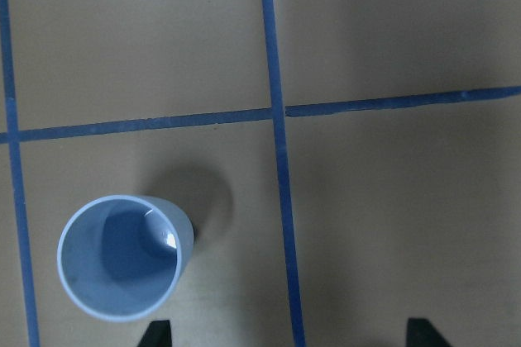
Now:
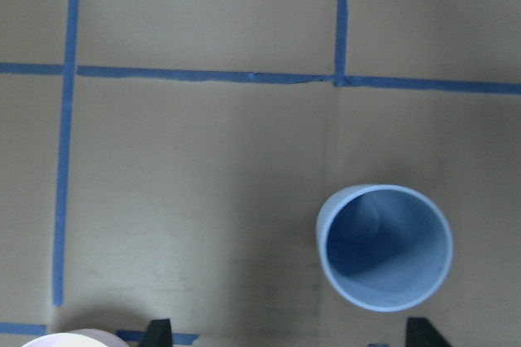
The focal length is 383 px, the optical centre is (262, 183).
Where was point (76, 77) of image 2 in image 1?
[286, 118]
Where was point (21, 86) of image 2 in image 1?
[229, 136]
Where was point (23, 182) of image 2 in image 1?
[247, 233]
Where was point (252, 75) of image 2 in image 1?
[466, 94]
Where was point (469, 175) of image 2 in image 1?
out of view
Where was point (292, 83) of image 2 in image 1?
[506, 97]
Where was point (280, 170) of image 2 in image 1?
[506, 186]
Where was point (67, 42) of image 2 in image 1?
[270, 84]
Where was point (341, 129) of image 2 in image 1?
out of view
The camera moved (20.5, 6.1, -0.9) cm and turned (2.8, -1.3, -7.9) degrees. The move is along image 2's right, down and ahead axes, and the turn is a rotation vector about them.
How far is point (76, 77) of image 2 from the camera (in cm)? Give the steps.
Match in image 1: (286, 118)
Lens distortion: small
Without the rotation = (286, 118) rotated by (-2.8, 1.3, 7.9) degrees = (302, 141)
Disparity in x = 302 - 76 = 226 px
Pixels from centre = 302 - 262 = 40 px
Depth = (focal length * move right - pixels from centre * move ahead) / disparity = (383 * 20.5 - 40 * (-0.9)) / 226 = (7851.5 - (-36)) / 226 = 7887.5 / 226 = 34.9 cm
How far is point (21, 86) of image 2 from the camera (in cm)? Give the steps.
Match in image 1: (229, 136)
Lens distortion: small
Without the rotation = (229, 136) rotated by (-2.8, 1.3, 7.9) degrees = (243, 151)
Disparity in x = 243 - 21 = 222 px
Pixels from centre = 243 - 262 = -19 px
Depth = (focal length * move right - pixels from centre * move ahead) / disparity = (383 * 20.5 - (-19) * (-0.9)) / 222 = (7851.5 - 17.1) / 222 = 7834.4 / 222 = 35.3 cm
